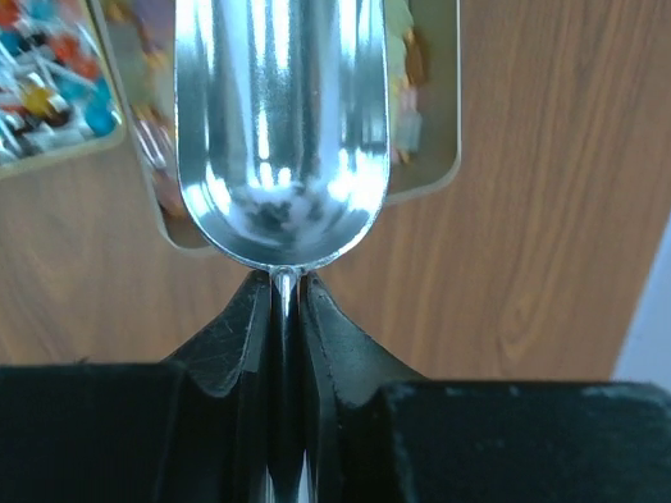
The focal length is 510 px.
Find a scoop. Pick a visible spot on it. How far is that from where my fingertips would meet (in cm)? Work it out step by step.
Where the fingertips would meet: at (285, 281), depth ≈ 14.9 cm
Scoop: at (282, 109), depth ≈ 11.4 cm
Ahead = object depth - fingertip depth = 11.4 - 14.9 = -3.5 cm
Right of the fingertips ≈ -0.1 cm
Down from the fingertips ≈ -4.3 cm
Total distance = sqrt(ahead^2 + right^2 + down^2) = sqrt((-3.5)^2 + (-0.1)^2 + (-4.3)^2) = 5.5 cm
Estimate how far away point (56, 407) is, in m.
0.033
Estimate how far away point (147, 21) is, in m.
0.271
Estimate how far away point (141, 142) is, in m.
0.296
